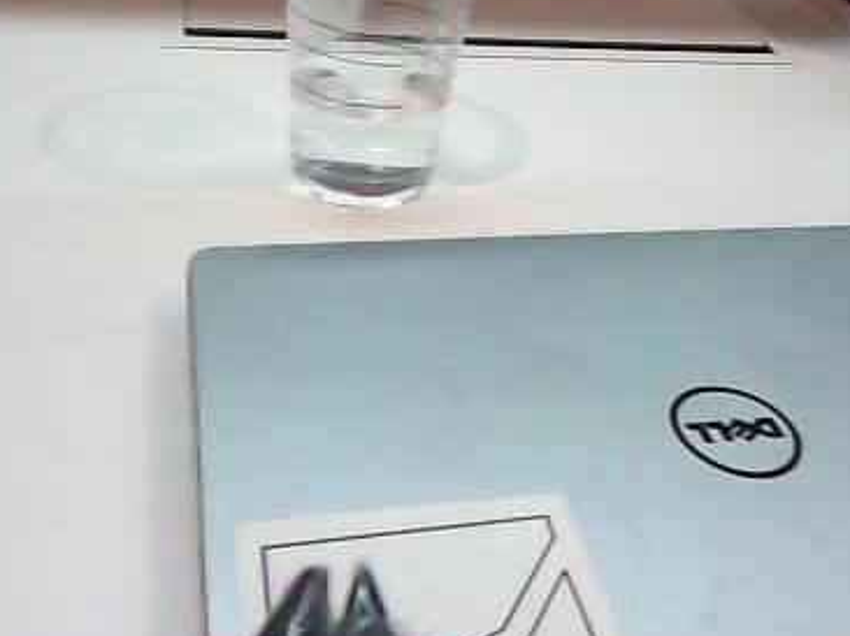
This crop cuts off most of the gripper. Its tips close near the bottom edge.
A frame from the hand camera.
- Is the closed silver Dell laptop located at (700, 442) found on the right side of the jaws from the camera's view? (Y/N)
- Y
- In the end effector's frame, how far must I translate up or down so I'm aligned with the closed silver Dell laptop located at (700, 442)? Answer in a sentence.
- For the arm to point straight at the closed silver Dell laptop located at (700, 442), its up/down shift in the gripper frame is 14.2 cm down.
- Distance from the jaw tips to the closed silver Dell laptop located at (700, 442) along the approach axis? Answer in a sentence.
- Counting only the direction the gripper points, the closed silver Dell laptop located at (700, 442) is ahead of the jaw tips by 17.8 cm.
